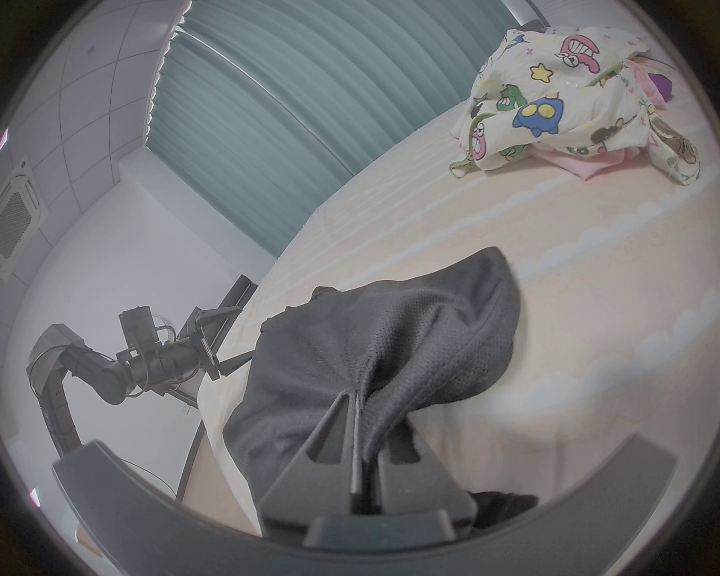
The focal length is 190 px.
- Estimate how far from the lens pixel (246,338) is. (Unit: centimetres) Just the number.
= 49.5
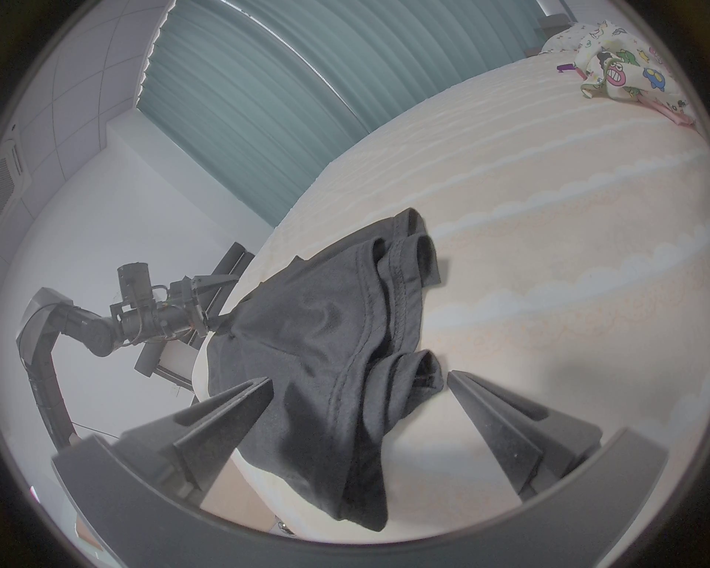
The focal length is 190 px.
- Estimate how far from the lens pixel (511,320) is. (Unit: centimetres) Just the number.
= 7.6
